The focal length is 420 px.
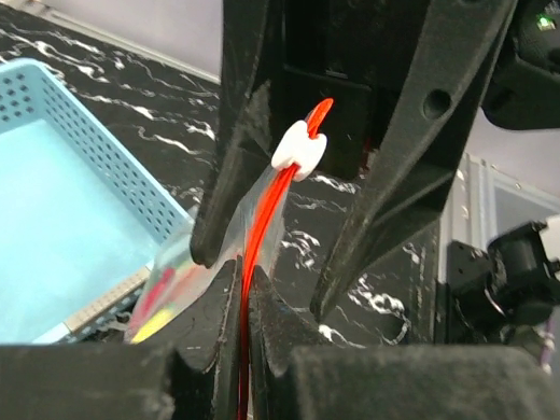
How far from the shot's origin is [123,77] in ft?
1.95

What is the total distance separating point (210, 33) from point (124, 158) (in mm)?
320

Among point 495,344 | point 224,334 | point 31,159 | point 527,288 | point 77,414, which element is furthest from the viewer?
point 495,344

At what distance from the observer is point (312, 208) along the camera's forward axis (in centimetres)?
56.1

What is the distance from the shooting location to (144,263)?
44.4cm

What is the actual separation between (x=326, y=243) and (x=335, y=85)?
1.230 feet

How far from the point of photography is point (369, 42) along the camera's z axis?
0.16 metres

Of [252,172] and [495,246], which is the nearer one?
[252,172]

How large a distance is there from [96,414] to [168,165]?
0.52 metres

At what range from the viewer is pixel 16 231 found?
41.9 cm

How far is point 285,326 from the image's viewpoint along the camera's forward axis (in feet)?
0.29

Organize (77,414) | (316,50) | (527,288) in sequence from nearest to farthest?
(77,414), (316,50), (527,288)

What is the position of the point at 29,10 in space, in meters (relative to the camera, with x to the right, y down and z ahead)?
(-0.385, -0.308, 0.624)

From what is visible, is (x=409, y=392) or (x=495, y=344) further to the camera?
(x=495, y=344)

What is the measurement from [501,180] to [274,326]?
72.0 cm

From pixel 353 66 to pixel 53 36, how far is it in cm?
60.0

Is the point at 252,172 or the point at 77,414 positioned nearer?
the point at 77,414

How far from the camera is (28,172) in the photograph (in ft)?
1.51

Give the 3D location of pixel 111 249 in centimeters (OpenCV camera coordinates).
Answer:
(-18.1, 4.2, 44.1)

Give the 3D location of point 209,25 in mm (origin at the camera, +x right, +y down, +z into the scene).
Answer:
(-107, -280, 638)

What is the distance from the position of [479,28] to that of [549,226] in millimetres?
377

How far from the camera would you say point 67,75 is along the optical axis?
56.4 centimetres

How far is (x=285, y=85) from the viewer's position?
17.8 cm
